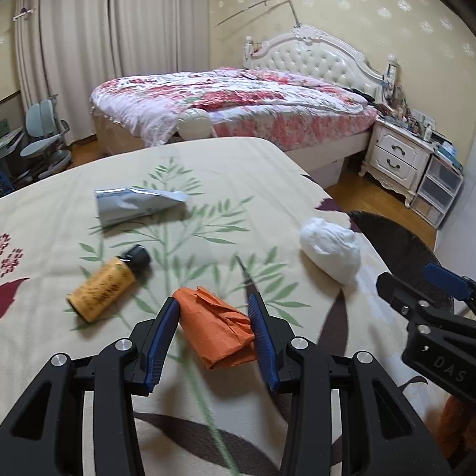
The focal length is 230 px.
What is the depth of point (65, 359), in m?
0.06
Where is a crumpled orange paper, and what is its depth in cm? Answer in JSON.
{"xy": [217, 329], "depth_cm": 10.6}
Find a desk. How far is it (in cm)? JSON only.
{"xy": [26, 227], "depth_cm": 22.1}
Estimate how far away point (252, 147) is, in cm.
34.3
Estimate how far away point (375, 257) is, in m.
0.18
